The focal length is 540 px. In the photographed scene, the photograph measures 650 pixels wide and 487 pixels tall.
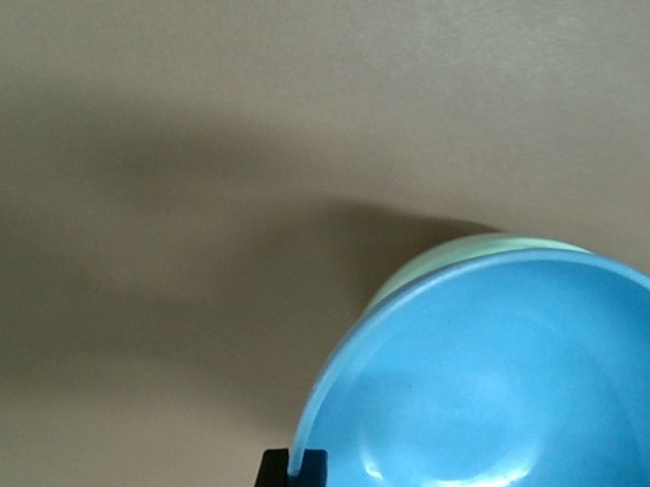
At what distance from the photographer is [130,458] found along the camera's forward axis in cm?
29.4

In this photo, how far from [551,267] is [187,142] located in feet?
0.526

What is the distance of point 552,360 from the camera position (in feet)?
0.592

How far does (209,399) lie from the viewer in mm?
283

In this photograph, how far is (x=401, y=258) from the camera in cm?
26.0

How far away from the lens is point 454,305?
6.90 inches

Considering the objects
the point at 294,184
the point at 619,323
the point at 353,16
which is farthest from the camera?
the point at 294,184

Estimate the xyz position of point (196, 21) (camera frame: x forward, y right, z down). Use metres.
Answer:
(0.227, -0.052, -0.091)

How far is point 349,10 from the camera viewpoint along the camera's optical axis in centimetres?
22.7

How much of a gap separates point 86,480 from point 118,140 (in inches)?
7.59

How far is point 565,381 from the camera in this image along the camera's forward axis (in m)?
0.181

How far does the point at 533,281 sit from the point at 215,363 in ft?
0.559

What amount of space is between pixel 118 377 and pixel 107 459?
5.5 centimetres

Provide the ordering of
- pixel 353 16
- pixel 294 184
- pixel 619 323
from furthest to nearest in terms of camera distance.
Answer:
pixel 294 184
pixel 353 16
pixel 619 323

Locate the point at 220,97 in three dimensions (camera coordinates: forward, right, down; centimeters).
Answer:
(23.7, -4.5, -6.2)

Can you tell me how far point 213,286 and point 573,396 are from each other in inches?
6.48

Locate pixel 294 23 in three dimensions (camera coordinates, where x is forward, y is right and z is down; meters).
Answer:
(0.228, -0.012, -0.090)

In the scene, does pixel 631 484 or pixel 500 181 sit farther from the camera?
pixel 500 181

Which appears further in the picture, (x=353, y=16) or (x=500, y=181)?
(x=500, y=181)

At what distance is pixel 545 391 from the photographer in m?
0.184

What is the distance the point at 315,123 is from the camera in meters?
0.241

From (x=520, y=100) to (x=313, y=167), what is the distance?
9.5 centimetres

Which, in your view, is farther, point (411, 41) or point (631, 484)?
point (411, 41)
